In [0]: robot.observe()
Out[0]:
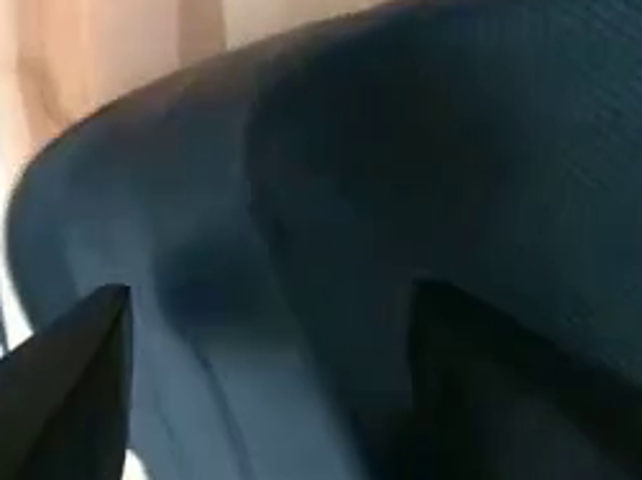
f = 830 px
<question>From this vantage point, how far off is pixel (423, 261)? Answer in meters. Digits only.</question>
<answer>0.118</answer>
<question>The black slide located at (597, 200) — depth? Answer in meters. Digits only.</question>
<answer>0.112</answer>
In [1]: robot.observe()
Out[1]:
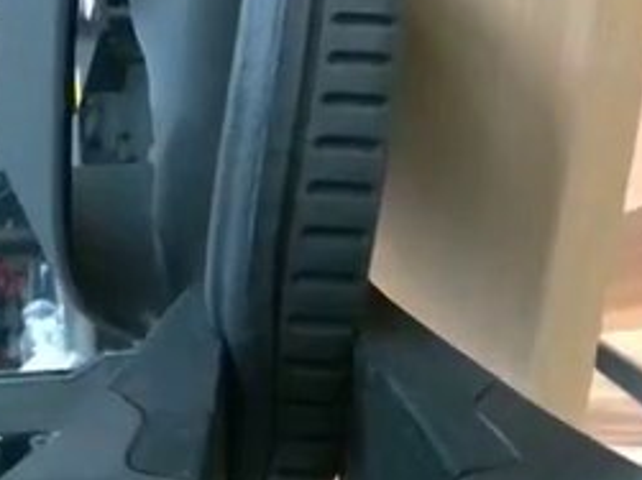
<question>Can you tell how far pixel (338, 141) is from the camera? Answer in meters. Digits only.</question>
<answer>0.088</answer>
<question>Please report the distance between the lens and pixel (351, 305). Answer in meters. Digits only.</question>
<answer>0.091</answer>
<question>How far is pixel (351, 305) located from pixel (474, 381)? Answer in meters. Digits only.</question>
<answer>0.016</answer>
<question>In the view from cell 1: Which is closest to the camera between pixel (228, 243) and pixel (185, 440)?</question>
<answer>pixel (185, 440)</answer>
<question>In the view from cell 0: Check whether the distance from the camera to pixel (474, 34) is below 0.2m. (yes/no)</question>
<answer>Yes</answer>
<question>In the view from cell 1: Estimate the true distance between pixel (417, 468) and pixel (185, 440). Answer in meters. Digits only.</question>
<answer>0.020</answer>
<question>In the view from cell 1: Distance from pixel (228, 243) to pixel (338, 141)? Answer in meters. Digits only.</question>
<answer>0.016</answer>
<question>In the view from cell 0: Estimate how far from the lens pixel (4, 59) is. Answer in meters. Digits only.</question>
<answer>0.206</answer>
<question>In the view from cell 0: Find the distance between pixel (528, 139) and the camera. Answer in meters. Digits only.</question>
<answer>0.112</answer>
